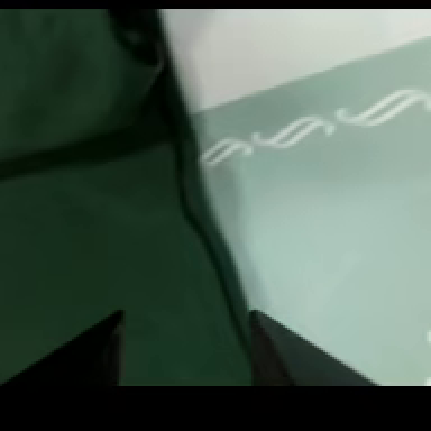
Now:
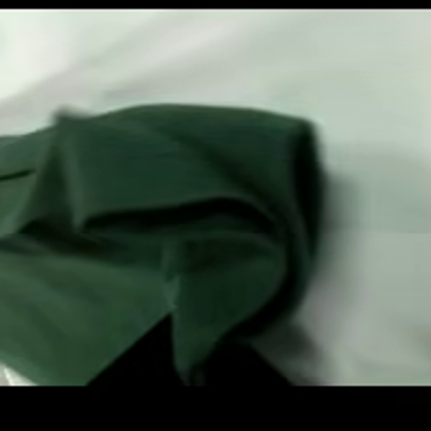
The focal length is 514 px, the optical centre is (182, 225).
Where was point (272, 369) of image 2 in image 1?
on the gripper
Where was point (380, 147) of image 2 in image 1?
out of view
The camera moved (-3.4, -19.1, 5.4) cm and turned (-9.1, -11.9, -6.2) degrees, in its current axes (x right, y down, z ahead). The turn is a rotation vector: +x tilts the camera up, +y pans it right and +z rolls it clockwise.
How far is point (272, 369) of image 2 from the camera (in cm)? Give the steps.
Same point in image 1: it moves with the camera, so can't triangulate
Depth ≈ 14.1 cm
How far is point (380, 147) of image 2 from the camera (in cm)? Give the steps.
Same point in image 1: out of view, so can't triangulate
Depth ≈ 13.3 cm
